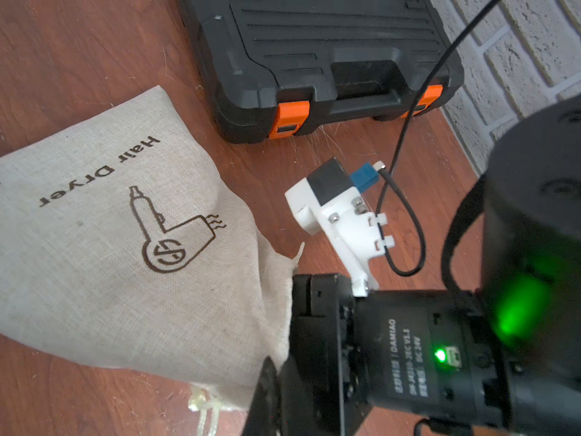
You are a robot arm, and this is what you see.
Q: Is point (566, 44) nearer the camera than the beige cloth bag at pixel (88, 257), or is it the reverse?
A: The beige cloth bag at pixel (88, 257).
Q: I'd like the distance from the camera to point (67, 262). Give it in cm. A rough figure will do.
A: Approx. 17 centimetres.
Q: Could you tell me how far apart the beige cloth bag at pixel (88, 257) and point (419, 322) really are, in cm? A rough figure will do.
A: Approx. 22 centimetres.
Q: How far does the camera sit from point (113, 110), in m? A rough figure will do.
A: Approx. 0.25 metres.
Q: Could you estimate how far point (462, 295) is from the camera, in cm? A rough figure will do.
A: Approx. 11 centimetres.
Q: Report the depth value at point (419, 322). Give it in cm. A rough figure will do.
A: Approx. 11 centimetres.
